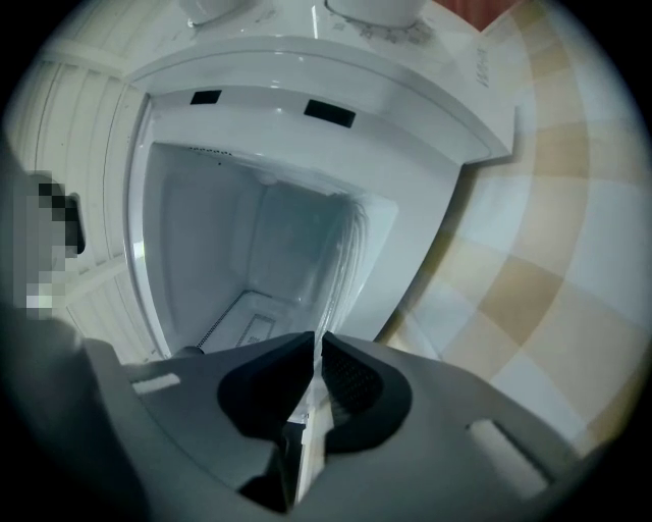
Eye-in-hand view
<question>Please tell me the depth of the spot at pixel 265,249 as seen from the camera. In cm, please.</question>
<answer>34.4 cm, roughly.</answer>
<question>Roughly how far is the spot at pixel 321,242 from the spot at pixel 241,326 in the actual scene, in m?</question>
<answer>Roughly 0.244 m.</answer>
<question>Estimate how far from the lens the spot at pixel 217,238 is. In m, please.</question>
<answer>Depth: 0.214 m.</answer>
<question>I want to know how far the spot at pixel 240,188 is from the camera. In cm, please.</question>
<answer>Around 22.5 cm.</answer>
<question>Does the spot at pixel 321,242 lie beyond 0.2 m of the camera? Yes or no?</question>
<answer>yes</answer>
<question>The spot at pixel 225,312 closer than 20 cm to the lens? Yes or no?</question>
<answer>no</answer>
